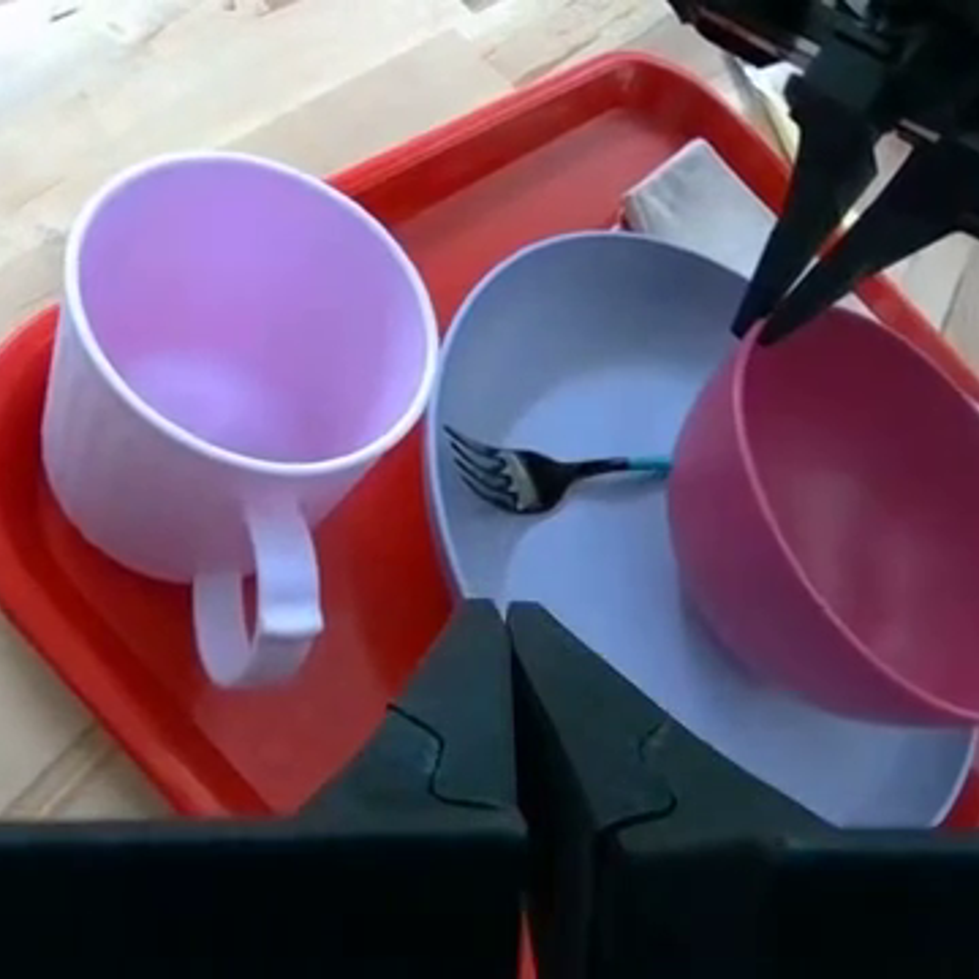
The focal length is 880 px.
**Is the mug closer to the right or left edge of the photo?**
Left.

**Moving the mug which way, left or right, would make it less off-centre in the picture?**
Right.

